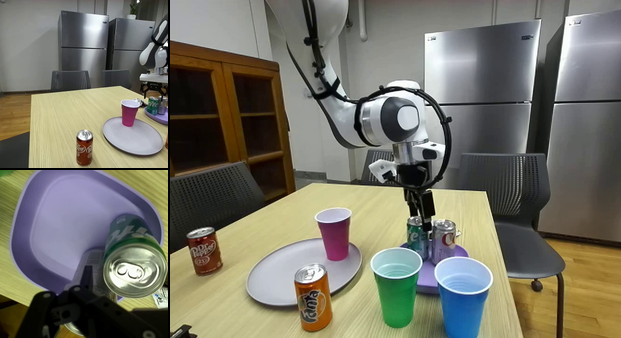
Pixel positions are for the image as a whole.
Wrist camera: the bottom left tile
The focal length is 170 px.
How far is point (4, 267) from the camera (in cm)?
27.9
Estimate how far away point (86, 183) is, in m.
0.213
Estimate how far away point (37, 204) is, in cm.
22.7
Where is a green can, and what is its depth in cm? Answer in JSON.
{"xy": [128, 232], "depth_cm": 15.5}
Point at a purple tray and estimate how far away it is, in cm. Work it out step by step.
Location: (60, 216)
Opposite edges: (9, 248), (136, 191)
Apparent size = √((136 - 9)² + (248 - 191)²) = 139 px
Real size ≈ 17.9 cm
Depth = focal length · real size / apparent size = 170 · 17.9 / 139 = 21.9 cm
